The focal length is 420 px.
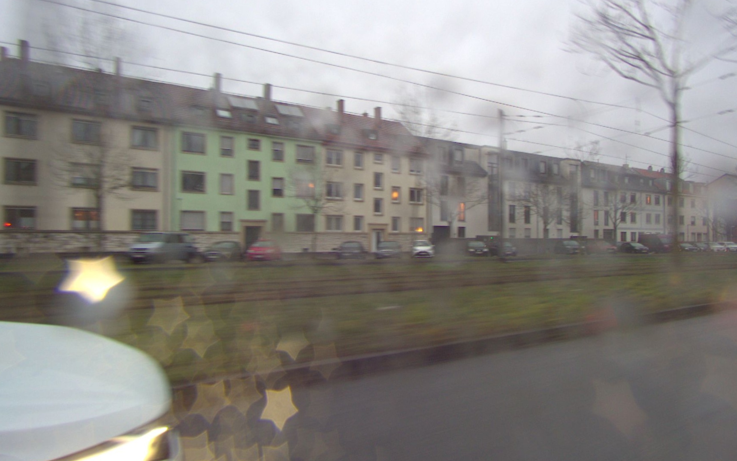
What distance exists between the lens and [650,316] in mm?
7557

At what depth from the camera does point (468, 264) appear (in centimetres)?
1910

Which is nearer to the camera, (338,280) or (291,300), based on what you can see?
(291,300)

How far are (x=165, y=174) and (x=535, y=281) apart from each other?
101ft

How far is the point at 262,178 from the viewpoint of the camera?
37.5 m

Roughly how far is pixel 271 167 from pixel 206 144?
577cm

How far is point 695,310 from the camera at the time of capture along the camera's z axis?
324 inches

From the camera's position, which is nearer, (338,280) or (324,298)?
(324,298)

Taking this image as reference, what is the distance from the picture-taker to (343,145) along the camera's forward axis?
4194 centimetres

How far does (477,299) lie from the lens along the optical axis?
314 inches

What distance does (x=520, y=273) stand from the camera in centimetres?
1423

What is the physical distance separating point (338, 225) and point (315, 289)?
32186 mm

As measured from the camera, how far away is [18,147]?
94.2ft

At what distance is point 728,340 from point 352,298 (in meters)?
5.89

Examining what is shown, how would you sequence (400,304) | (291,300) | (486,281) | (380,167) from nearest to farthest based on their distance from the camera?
(400,304) < (291,300) < (486,281) < (380,167)

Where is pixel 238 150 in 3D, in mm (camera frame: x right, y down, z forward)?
(-11333, -6675, 36429)

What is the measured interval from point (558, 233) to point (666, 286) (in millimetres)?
53771

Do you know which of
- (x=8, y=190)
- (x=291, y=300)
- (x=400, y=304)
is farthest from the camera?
(x=8, y=190)

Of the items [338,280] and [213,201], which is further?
[213,201]

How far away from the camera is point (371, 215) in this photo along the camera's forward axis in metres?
43.4

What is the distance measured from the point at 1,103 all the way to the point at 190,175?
558 inches

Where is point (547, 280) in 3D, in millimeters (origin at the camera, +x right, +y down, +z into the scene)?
(4964, 1345, 11802)

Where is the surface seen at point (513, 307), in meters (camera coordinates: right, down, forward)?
(2.48, 1.27, 7.30)
